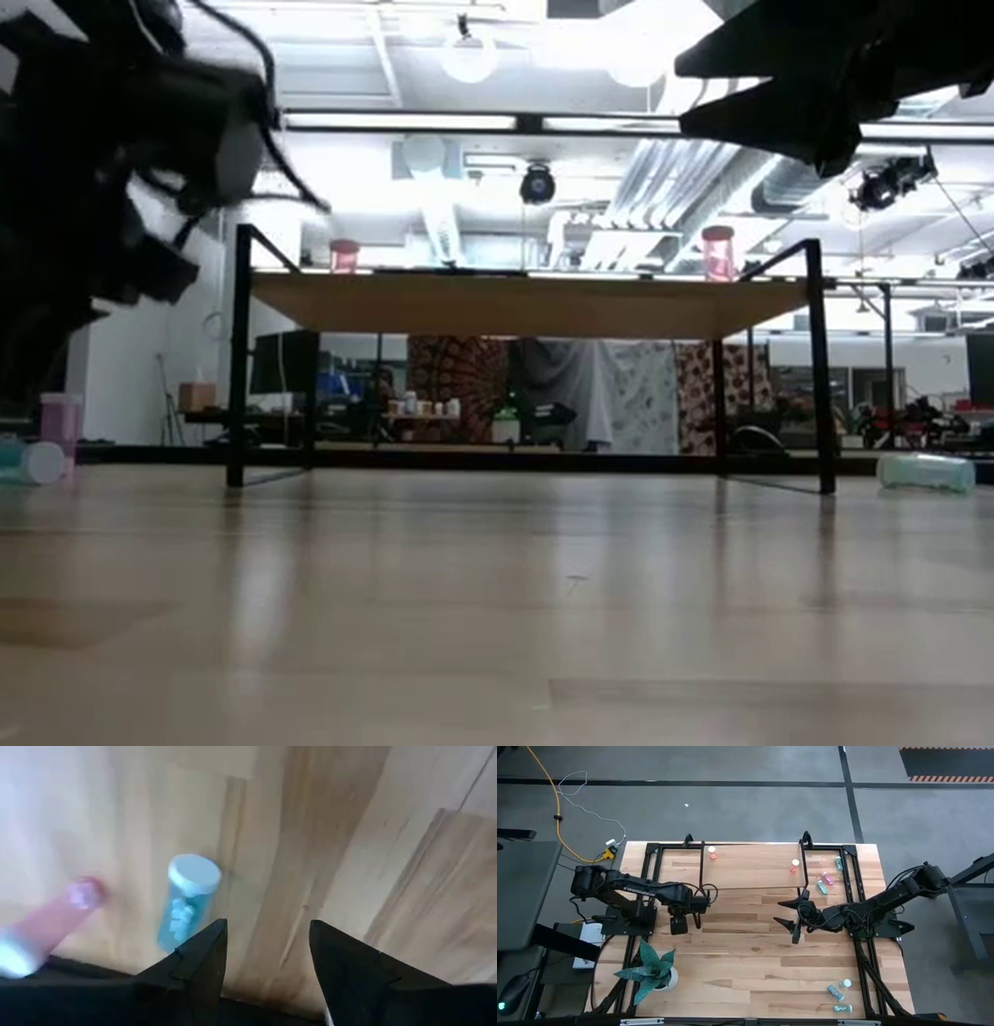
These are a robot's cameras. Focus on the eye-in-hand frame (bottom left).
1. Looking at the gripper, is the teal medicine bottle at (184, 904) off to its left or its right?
From what I can see, left.
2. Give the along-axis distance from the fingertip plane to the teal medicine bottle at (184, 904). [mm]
39 millimetres ahead.
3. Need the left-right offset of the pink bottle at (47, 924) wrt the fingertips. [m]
Looks like 0.119 metres to the left.
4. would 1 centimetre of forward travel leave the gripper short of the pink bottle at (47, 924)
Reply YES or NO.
YES
